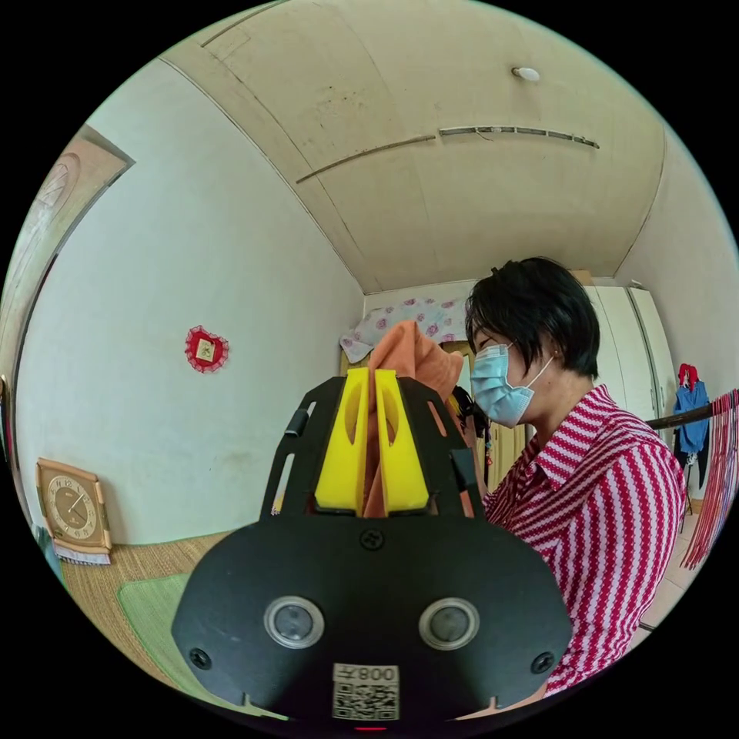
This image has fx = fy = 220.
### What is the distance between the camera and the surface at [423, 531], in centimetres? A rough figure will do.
around 5 centimetres

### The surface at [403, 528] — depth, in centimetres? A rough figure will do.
around 5 centimetres

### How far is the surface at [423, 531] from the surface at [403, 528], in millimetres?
around 6 millimetres

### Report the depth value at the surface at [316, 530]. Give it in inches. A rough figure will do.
around 2 inches

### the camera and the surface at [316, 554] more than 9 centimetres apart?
nope

